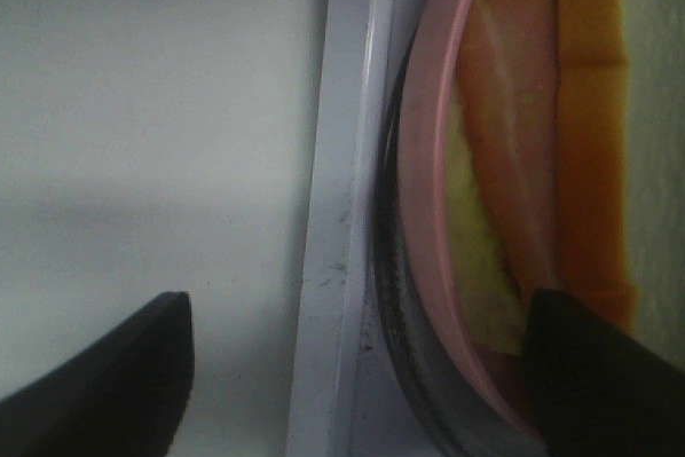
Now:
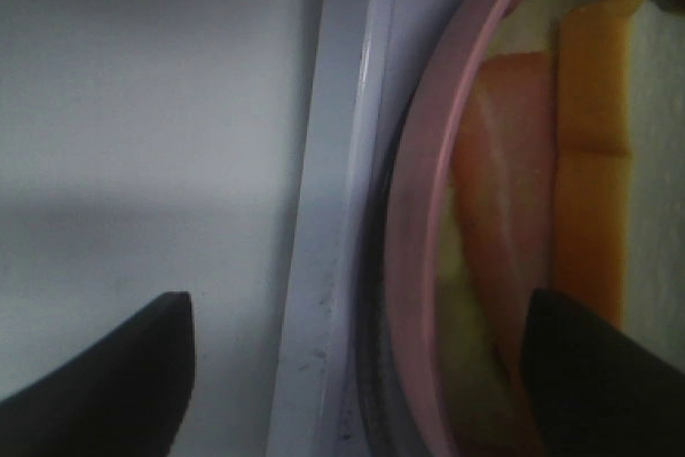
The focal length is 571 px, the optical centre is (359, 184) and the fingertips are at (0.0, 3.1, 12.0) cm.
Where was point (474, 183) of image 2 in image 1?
[481, 99]
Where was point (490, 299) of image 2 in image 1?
[499, 213]
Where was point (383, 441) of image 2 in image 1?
[402, 347]
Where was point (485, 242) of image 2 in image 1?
[492, 157]
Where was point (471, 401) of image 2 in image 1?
[484, 312]
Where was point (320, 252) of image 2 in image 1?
[337, 172]
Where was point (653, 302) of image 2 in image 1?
[654, 209]
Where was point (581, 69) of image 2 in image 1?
out of view
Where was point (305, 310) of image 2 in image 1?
[325, 230]
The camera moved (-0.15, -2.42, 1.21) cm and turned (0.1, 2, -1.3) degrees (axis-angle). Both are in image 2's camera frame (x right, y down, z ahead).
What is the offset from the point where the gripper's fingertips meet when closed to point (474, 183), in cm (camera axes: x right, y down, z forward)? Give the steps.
Same point in image 1: (481, 99)
Lens distortion: small
With the camera's turn undone = (481, 99) rotated by (-0.1, -2, 1.3) degrees = (462, 103)
Disparity in y = 103 - 183 = -80 px
Pixels from centre = 103 - 184 = -81 px
Depth = (focal length * move down - pixels from centre * move ahead) / disparity = (571 * (-2.42) - (-81) * 1.21) / (-80) = (-1381.82 - (-98.01)) / (-80) = -1283.81 / (-80) = 16.0 cm
Right of the camera = (x - centre x) * depth / focal length = (474 - 359) * 16.0 / 571 = 3.2 cm
Down from the camera = (y - centre y) * depth / focal length = (183 - 184) * 16.0 / 571 = 0.0 cm
Offset = (right, down, depth) - fingertips = (3.2, 0.0, 16.0) - (0.0, 3.1, 12.0) = (3.2, -3.1, 4.0) cm
Would closing now pinch that exact spot? no
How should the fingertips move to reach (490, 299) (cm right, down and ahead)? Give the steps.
Same point in image 1: (499, 213)
Lens distortion: small
With the camera's turn undone = (499, 213) rotated by (-0.1, -2, 1.3) degrees = (477, 217)
Disparity in y = 217 - 299 = -82 px
Pixels from centre = 217 - 184 = 33 px
Depth = (focal length * move down - pixels from centre * move ahead) / disparity = (571 * (-2.42) - 33 * 1.21) / (-82) = (-1381.82 - 39.93) / (-82) = -1421.75 / (-82) = 17.3 cm
Right of the camera = (x - centre x) * depth / focal length = (490 - 359) * 17.3 / 571 = 4.0 cm
Down from the camera = (y - centre y) * depth / focal length = (299 - 184) * 17.3 / 571 = 3.5 cm
Offset = (right, down, depth) - fingertips = (4.0, 3.5, 17.3) - (0.0, 3.1, 12.0) = (4.0, 0.4, 5.3) cm
Would closing now pinch that exact spot? no
